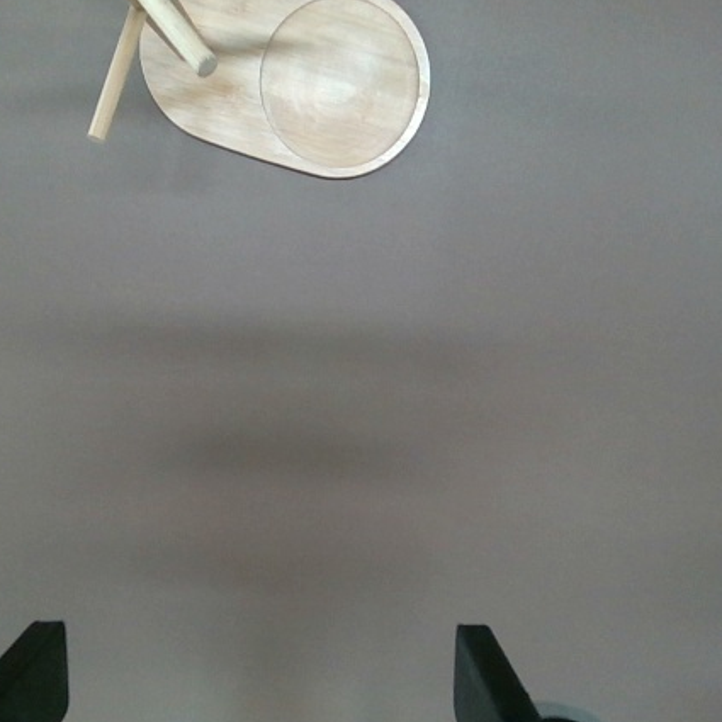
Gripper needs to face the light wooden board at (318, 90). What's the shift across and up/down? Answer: 0.019 m to the right; 0.255 m up
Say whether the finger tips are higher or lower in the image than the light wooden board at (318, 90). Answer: lower
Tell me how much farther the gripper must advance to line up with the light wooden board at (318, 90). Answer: 0.351 m
